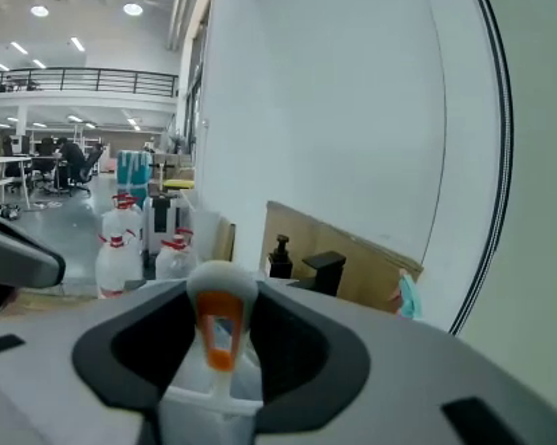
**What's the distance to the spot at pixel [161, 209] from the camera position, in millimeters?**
1230 mm

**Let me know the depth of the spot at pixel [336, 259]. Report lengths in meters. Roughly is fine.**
0.45 m

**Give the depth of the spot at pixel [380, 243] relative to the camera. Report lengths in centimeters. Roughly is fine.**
47 cm

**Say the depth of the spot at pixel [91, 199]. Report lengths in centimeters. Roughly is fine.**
242 cm

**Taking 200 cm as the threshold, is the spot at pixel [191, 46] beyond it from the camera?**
yes

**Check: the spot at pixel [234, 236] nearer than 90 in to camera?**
yes

